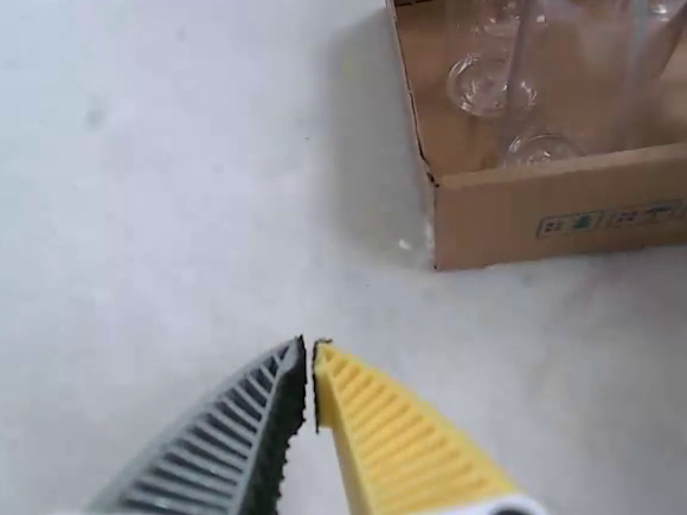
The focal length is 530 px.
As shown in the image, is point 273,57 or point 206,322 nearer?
point 206,322

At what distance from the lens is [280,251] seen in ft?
0.691

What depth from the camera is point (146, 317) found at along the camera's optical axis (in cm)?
20.5

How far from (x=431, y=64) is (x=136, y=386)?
184mm

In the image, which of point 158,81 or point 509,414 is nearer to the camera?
point 509,414

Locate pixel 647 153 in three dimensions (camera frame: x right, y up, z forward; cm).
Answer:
(8.4, 2.9, 14.8)

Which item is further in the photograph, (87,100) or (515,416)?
(87,100)

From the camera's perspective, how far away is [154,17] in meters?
0.297

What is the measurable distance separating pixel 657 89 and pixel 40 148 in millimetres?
277

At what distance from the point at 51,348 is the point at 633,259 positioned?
21.5cm

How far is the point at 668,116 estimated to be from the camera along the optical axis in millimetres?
209

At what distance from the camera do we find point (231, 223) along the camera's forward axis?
22.1 centimetres

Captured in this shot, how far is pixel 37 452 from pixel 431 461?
0.516 feet

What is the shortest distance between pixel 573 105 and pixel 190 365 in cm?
18.0

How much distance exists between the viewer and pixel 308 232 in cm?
21.3

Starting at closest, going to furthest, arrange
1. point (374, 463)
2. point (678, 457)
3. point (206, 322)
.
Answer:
point (374, 463) < point (678, 457) < point (206, 322)

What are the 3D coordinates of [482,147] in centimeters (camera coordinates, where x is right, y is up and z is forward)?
(5.7, 4.5, 21.8)

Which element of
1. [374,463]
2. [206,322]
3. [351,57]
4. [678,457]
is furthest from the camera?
[351,57]

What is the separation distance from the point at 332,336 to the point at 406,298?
0.030 metres

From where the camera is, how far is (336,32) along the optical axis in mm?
268

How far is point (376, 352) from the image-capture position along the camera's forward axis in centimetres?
18.4

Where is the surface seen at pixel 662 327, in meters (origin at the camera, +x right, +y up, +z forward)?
(0.103, -0.023, 0.174)

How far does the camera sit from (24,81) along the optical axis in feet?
0.940
